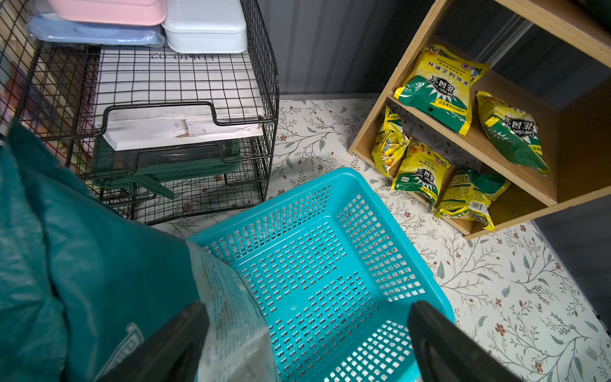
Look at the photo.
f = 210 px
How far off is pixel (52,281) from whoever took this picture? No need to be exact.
~0.09 m
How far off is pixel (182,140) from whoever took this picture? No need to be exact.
~0.27 m
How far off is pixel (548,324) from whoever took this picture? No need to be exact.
~0.42 m
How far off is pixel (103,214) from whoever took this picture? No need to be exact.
~0.11 m
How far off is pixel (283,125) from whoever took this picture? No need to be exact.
~0.51 m
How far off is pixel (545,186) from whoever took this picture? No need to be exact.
~0.33 m
